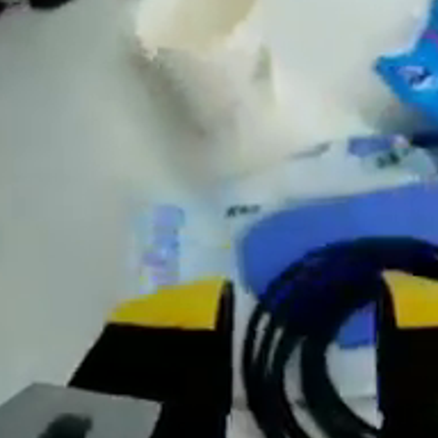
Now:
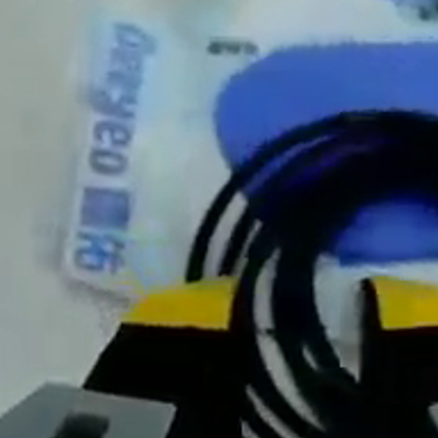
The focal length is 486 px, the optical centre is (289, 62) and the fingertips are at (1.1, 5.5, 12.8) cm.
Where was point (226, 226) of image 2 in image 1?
[258, 336]
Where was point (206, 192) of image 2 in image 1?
[241, 315]
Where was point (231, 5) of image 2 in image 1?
[237, 177]
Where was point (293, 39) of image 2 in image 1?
[287, 198]
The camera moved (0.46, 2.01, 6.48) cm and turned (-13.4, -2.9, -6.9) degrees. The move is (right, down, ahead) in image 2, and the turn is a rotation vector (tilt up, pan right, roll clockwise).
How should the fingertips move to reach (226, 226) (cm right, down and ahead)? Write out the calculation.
Same point in image 1: (258, 336)
Lens distortion: too large to triangulate
Depth ~ 13.9 cm
Right of the camera ~ -1.9 cm
Down from the camera ~ 4.9 cm
Offset = (right, down, depth) - fingertips = (-1.9, 4.9, 13.9) - (1.1, 5.5, 12.8) = (-3.0, -0.6, 1.1) cm
Is that point where the fingertips would close? maybe
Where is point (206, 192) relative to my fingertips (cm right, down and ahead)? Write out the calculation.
Same point in image 1: (241, 315)
Lens distortion: too large to triangulate
Depth ~ 15.0 cm
Right of the camera ~ -2.7 cm
Down from the camera ~ 4.2 cm
Offset = (right, down, depth) - fingertips = (-2.7, 4.2, 15.0) - (1.1, 5.5, 12.8) = (-3.8, -1.3, 2.2) cm
Is that point where the fingertips would close? no
